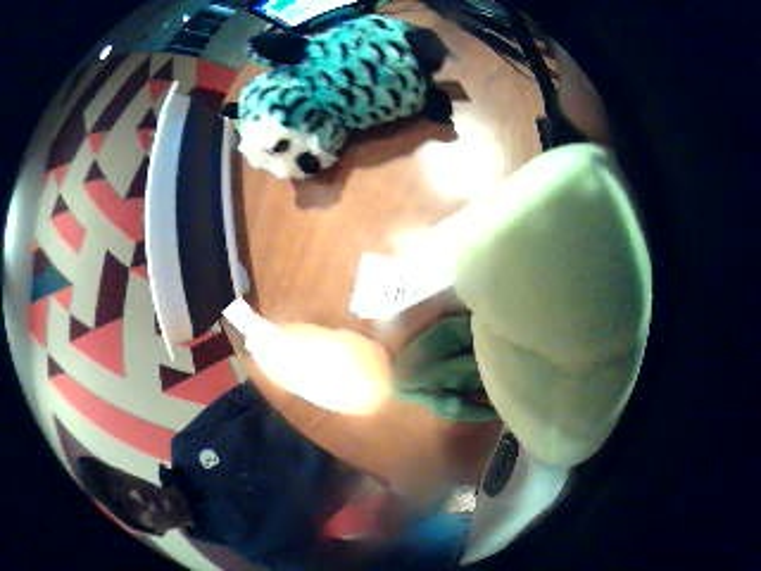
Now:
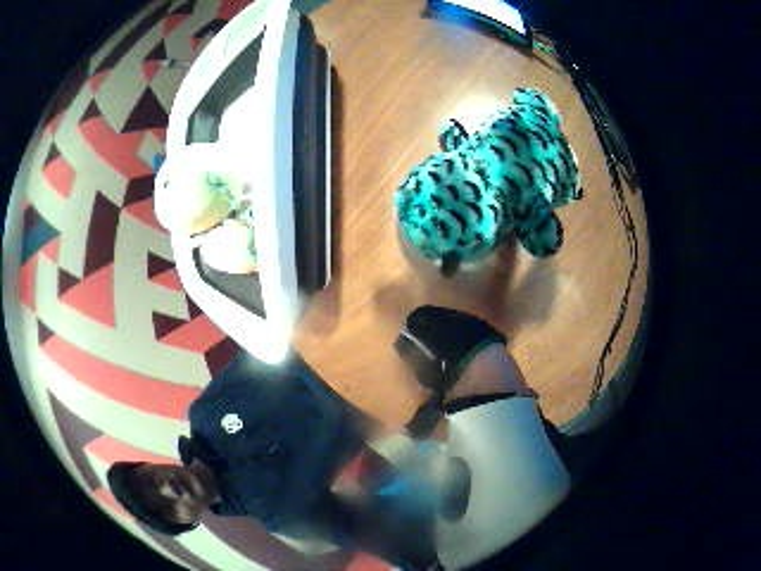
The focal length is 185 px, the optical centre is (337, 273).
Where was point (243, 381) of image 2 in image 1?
[224, 419]
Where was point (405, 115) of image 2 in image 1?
hidden
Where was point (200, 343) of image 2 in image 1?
[203, 397]
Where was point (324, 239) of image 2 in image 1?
[226, 258]
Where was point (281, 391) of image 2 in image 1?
[256, 429]
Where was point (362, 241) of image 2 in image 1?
[261, 257]
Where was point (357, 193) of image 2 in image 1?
[253, 218]
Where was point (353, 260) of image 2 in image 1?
[260, 276]
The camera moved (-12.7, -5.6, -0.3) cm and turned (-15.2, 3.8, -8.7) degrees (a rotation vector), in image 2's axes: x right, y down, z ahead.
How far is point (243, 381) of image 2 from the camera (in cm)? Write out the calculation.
In image 1: (224, 419)
Lens distortion: too large to triangulate
Estimated depth ~ 42.5 cm
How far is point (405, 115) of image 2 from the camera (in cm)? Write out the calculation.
In image 1: hidden, so can't triangulate
Estimated depth ~ 13.4 cm
